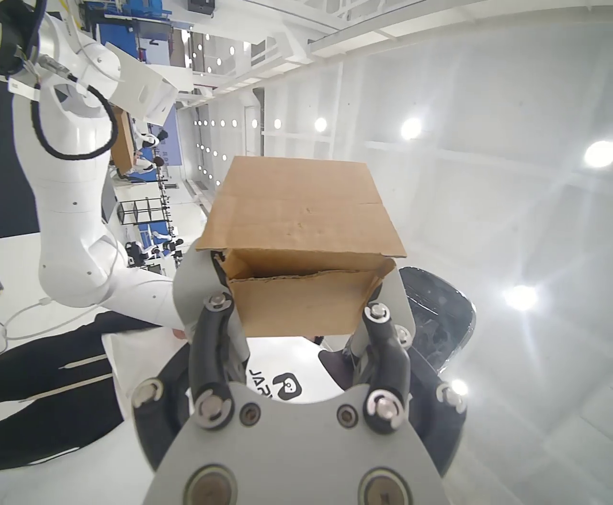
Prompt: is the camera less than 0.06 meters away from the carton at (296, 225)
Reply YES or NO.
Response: NO.

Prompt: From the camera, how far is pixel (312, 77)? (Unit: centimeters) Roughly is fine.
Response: 575

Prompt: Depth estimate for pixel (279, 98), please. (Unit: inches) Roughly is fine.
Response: 252

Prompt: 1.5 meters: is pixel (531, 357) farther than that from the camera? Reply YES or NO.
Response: YES.

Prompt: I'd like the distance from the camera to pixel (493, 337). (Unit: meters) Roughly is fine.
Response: 3.78

